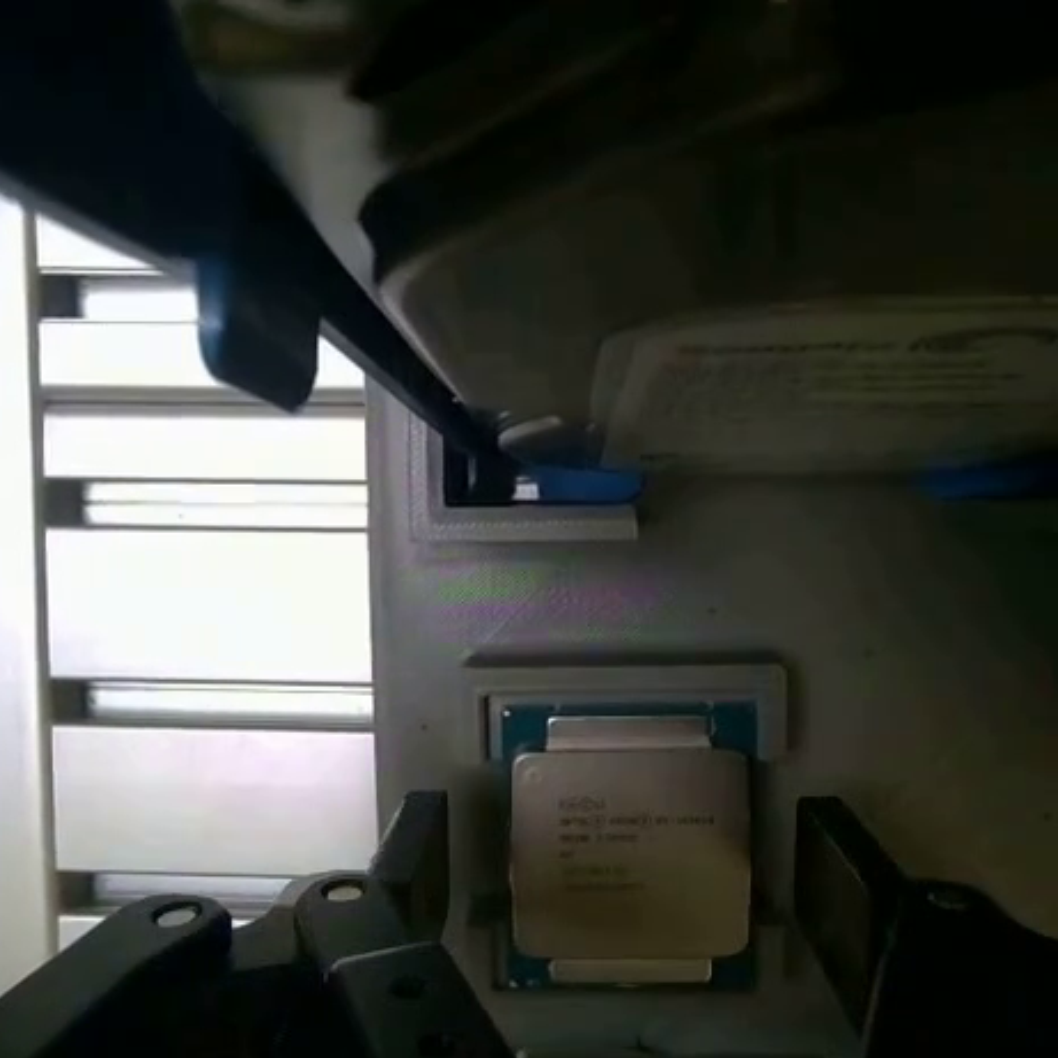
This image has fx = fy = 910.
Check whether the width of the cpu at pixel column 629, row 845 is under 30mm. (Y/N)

N

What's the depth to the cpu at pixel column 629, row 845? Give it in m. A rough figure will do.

Depth: 0.16m.

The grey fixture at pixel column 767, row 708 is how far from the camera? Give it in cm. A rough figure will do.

Depth: 16cm.

